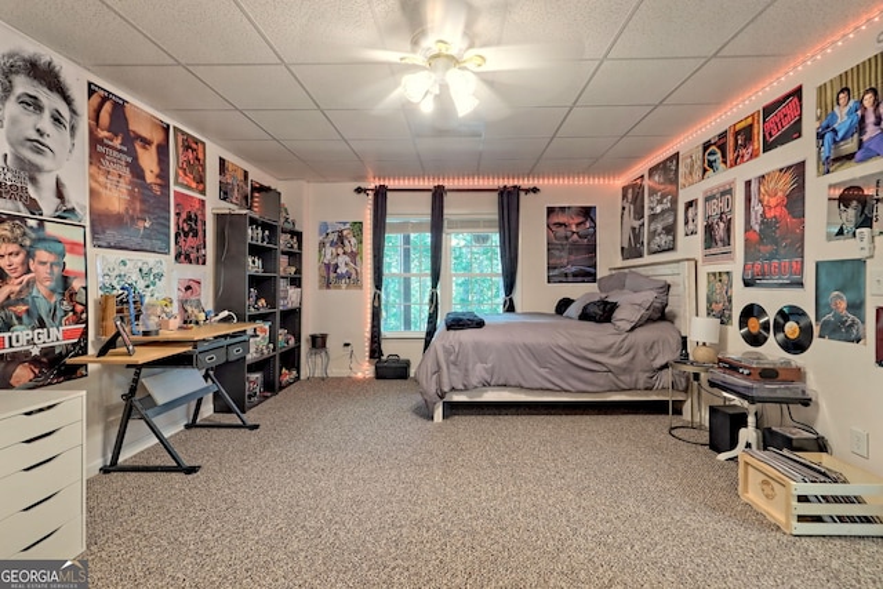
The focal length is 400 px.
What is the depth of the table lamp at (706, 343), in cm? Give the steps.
Opposite edges: (706, 316), (703, 364)
True size ≈ 34.4 cm
Size in the image = sqrt((706 - 703)^2 + (364 - 316)^2) = 48 px
Depth = focal length * true size / size in the image = 400 * 34.4 / 48 = 286.7 cm
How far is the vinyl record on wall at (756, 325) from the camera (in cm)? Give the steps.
Opposite edges: (754, 302), (754, 347)
True size ≈ 30.8 cm
Size in the image = 347 - 302 = 45 px
Depth = focal length * true size / size in the image = 400 * 30.8 / 45 = 273.8 cm
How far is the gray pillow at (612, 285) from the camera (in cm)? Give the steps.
Opposite edges: (597, 285), (627, 275)
True size ≈ 36.0 cm
Size in the image = sqrt((627 - 597)^2 + (285 - 275)^2) = 32 px
Depth = focal length * true size / size in the image = 400 * 36.0 / 32 = 450.0 cm
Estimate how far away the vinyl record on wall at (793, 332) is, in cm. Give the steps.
Opposite edges: (793, 304), (793, 355)
True size ≈ 30.7 cm
Size in the image = 355 - 304 = 51 px
Depth = focal length * true size / size in the image = 400 * 30.7 / 51 = 240.8 cm
